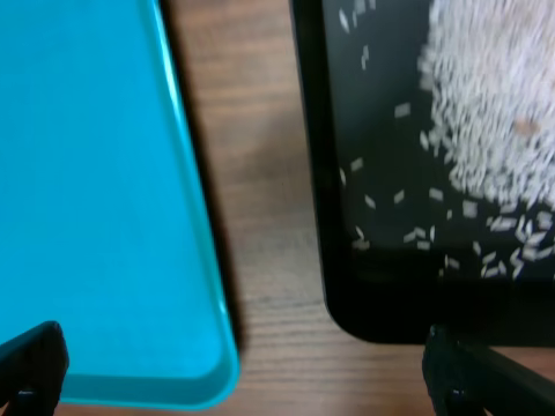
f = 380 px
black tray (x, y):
<362, 288>
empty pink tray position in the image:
no empty pink tray in this image
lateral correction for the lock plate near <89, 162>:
lock plate not visible
